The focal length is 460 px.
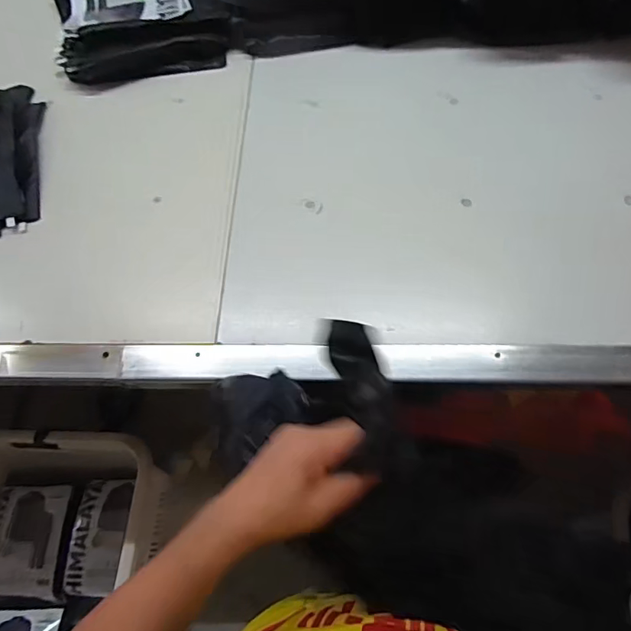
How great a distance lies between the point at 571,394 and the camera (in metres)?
1.270

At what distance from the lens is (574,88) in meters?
0.792

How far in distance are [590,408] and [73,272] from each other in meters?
1.286

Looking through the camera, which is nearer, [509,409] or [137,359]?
[137,359]

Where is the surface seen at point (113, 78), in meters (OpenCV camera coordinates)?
(-0.368, -0.432, 0.870)

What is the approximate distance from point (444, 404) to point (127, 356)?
1.040 meters

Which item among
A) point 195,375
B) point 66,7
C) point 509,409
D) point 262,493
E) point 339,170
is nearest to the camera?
point 262,493

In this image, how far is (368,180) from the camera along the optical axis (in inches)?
29.96

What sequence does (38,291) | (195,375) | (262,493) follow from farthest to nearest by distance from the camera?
1. (38,291)
2. (195,375)
3. (262,493)

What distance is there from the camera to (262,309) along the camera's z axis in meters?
0.669

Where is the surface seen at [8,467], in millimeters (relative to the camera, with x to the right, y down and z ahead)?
(-815, 407, 1241)

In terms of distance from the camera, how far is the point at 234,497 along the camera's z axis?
325 millimetres

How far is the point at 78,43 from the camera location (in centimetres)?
83.6

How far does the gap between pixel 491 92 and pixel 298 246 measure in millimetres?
439

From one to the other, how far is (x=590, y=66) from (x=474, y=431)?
0.993 meters

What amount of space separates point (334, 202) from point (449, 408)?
2.966 ft

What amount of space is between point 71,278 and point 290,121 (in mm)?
436

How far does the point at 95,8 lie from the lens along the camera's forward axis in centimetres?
93.9

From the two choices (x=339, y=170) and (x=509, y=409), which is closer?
(x=339, y=170)

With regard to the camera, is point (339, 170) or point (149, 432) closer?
point (339, 170)

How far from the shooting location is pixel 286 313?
67.4cm

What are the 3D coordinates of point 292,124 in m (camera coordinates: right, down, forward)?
(-0.038, -0.327, 0.801)

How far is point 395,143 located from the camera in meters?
0.776
